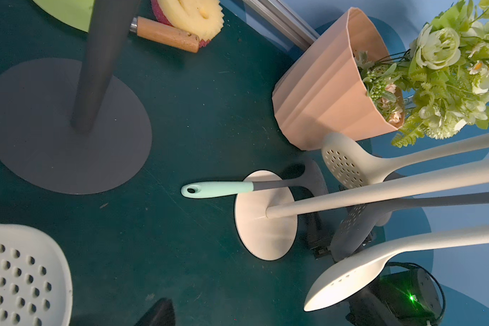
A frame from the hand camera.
### Robot, how far forward along the tool axis is the pale skimmer @ (343, 161) from your fingertips in mm? Roughly is fine.
~217 millimetres

### Which side of the fingers is the pale skimmer @ (343, 161) on, and how far over in mm? Roughly is fine.
101 millimetres right

